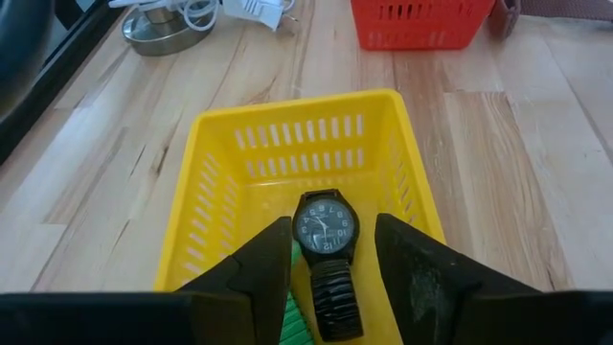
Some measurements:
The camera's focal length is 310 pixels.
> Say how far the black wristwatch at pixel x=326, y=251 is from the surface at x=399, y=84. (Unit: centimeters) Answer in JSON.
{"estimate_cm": 15.6}
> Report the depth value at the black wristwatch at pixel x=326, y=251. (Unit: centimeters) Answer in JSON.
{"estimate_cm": 15.9}
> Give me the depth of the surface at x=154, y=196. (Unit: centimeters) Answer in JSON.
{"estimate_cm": 21.6}
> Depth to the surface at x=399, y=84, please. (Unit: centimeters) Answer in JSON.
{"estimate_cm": 24.7}
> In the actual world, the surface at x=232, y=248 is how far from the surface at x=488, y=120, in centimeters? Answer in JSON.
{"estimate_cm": 19.2}
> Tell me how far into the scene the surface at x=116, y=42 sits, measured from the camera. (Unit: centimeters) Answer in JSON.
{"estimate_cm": 34.4}
